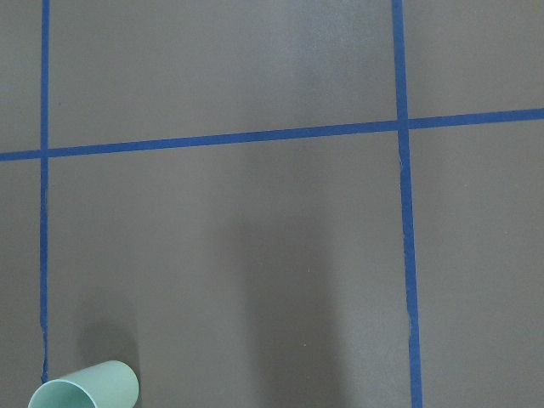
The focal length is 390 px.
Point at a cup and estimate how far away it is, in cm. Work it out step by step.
Location: (106, 384)
Edges: (42, 384), (138, 384)
Apparent size = 138 - 42 = 96 px
Real size ≈ 9.4 cm
Depth = focal length * real size / apparent size = 390 * 9.4 / 96 = 38.2 cm
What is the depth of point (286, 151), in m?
0.404
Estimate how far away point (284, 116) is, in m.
0.406
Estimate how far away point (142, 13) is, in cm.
44.0
